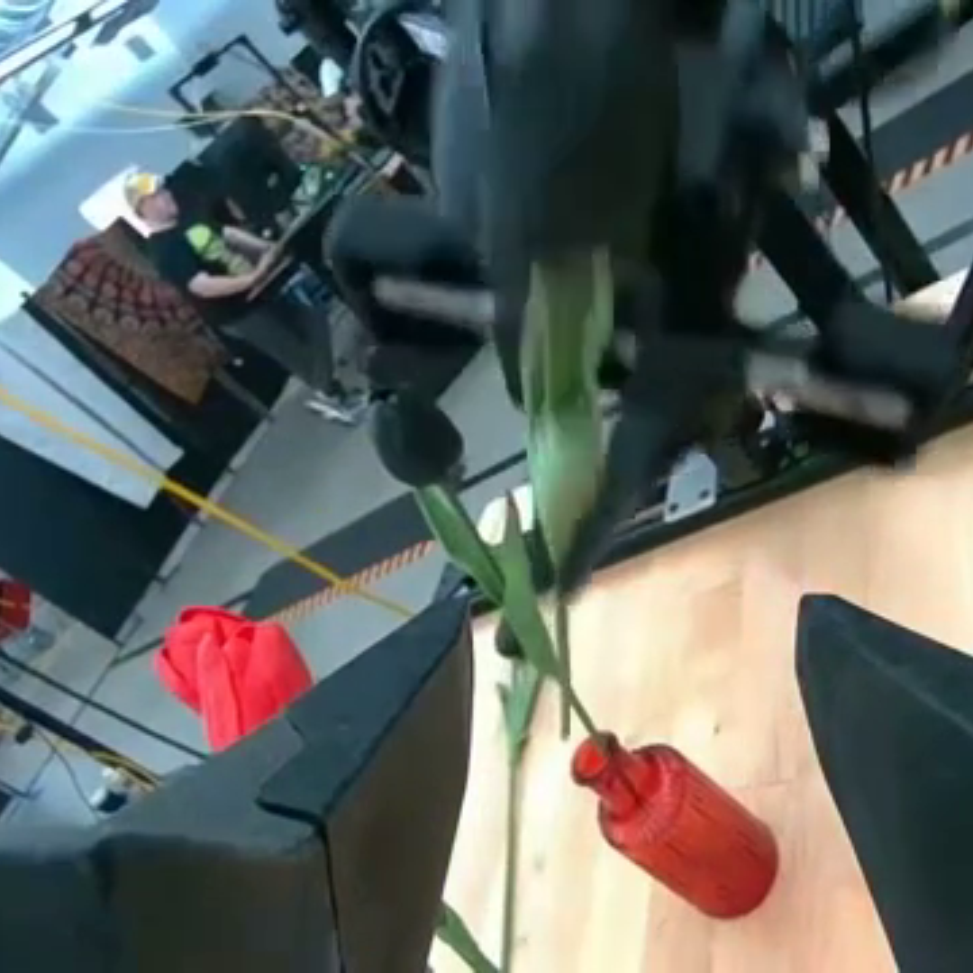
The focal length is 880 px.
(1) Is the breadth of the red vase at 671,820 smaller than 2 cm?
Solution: nope
